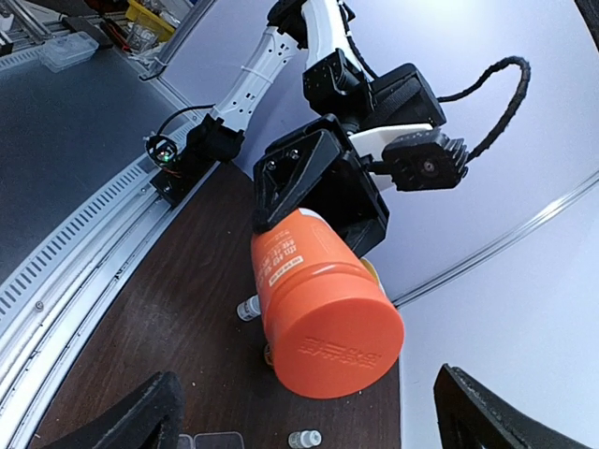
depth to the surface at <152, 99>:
25.3 in
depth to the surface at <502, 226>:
32.4 in
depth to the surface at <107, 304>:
14.1 in
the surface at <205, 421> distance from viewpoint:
14.4 in
